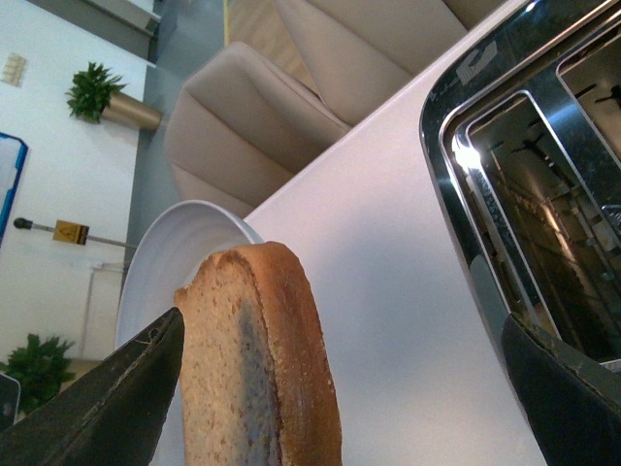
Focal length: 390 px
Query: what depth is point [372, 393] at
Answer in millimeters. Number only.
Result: 464
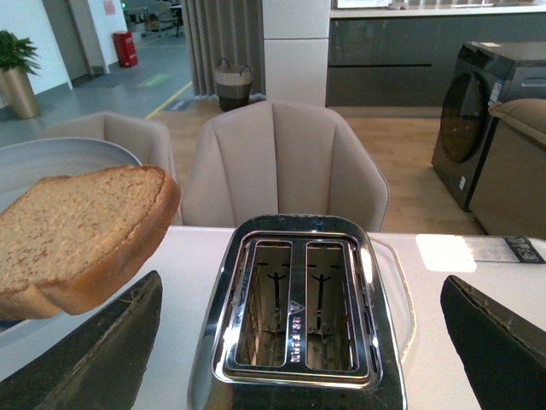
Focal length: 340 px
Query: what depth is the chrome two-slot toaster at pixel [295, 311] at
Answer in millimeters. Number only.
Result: 281
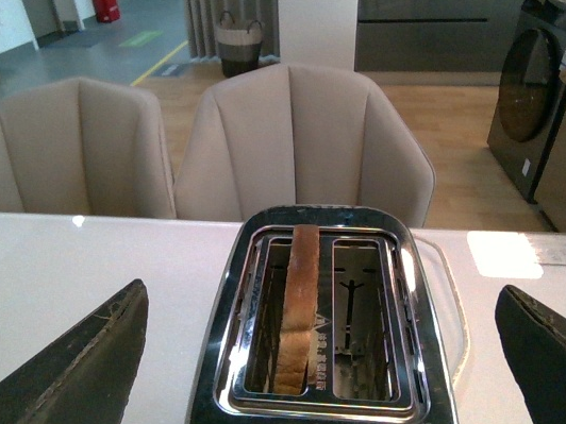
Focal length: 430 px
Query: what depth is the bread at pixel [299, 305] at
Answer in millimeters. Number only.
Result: 256
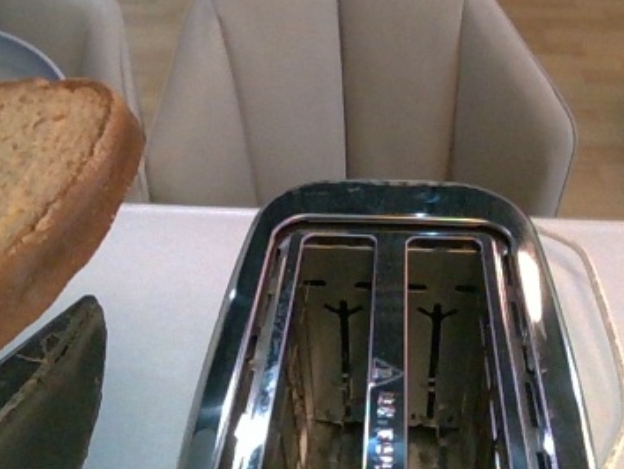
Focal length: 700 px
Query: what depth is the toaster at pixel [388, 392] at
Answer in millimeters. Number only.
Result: 283
